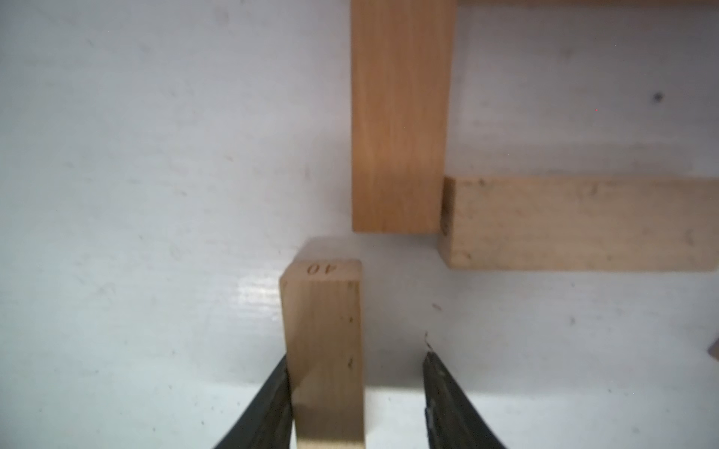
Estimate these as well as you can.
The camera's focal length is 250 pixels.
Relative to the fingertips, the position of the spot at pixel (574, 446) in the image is lower.
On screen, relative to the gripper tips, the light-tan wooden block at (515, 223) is higher.
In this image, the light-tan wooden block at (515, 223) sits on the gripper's right.
